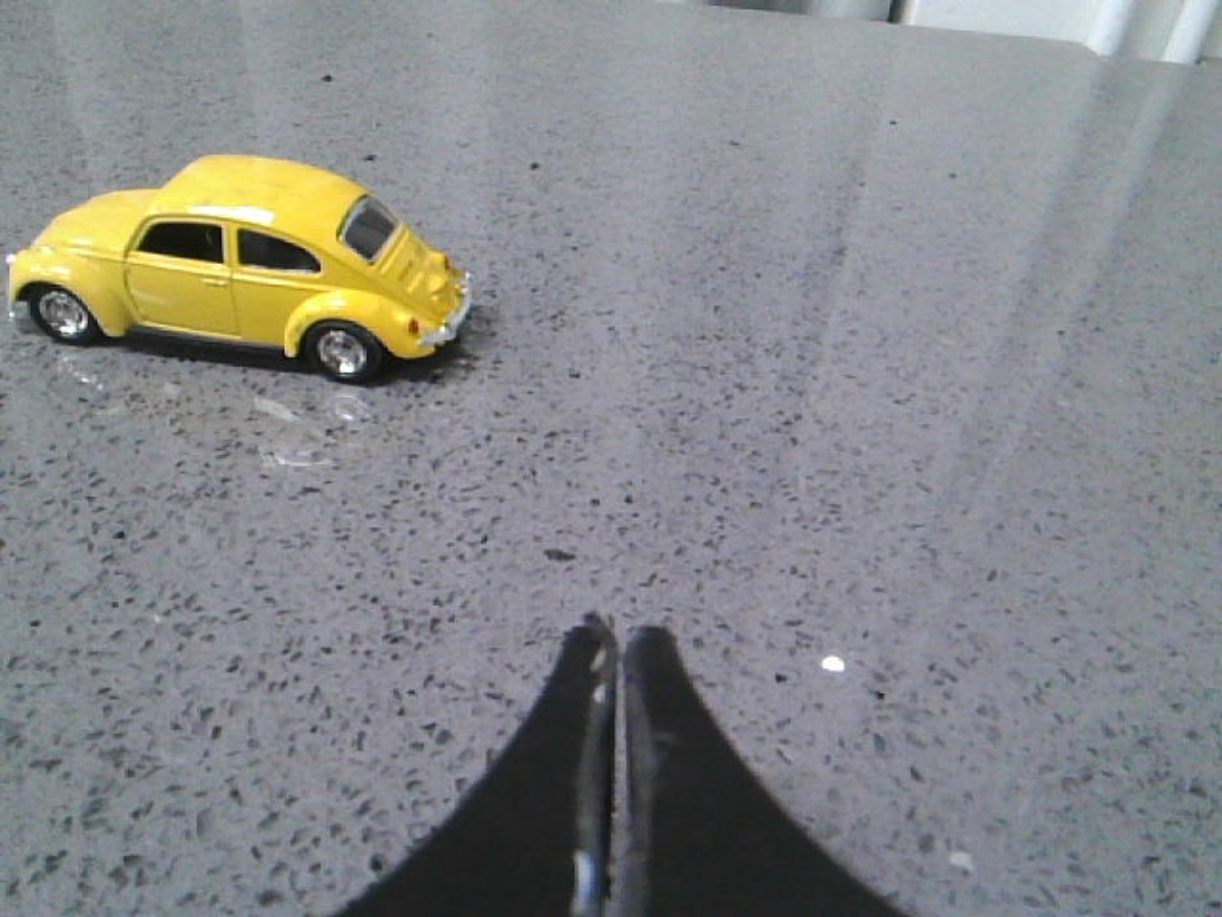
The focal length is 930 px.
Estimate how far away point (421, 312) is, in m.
0.234
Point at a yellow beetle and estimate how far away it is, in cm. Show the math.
Position in the image: (256, 249)
Opposite edges: (231, 340), (256, 157)
Size in the image = sqrt((256 - 231)^2 + (340 - 157)^2) = 185 px
Actual size ≈ 4.7 cm
Distance = focal length * actual size / size in the image = 930 * 4.7 / 185 = 23.6 cm
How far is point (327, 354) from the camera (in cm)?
22.9
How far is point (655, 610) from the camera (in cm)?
18.3
